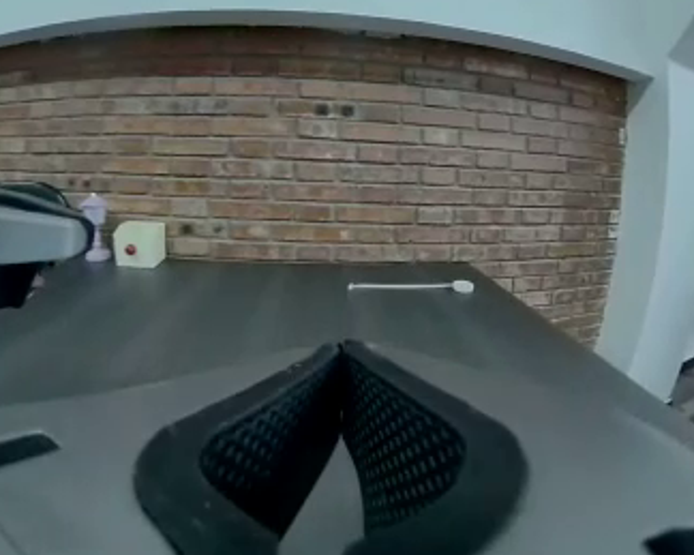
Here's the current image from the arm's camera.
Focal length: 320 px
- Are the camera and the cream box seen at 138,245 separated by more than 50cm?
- yes
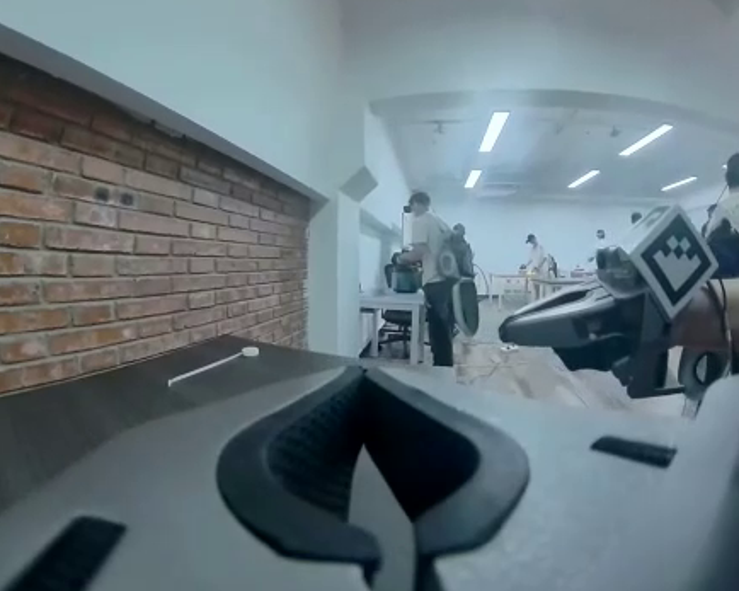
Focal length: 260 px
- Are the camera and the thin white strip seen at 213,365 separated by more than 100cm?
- no
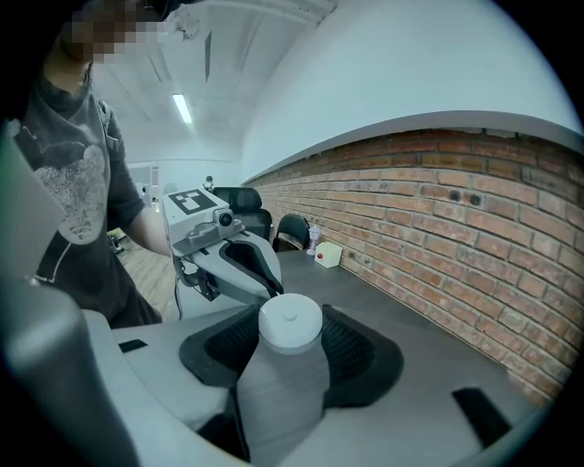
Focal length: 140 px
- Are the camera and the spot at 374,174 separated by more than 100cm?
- no
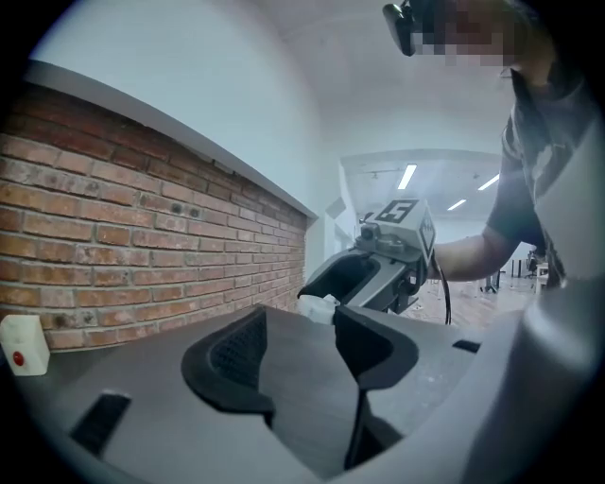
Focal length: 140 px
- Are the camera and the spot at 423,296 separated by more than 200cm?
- yes
